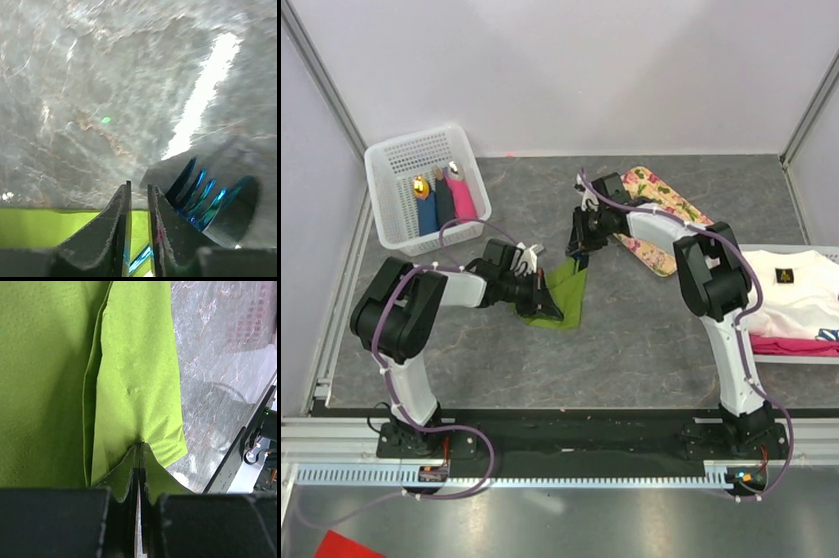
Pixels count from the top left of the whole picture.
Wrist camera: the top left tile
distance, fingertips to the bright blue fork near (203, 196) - 3.0 centimetres
